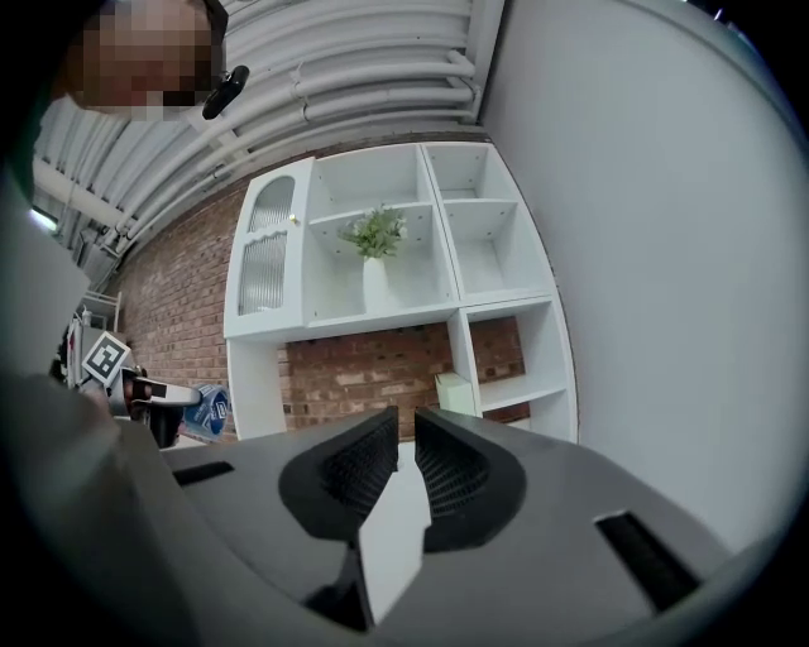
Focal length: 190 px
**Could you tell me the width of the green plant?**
15.0 centimeters

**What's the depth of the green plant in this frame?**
50.9 centimeters

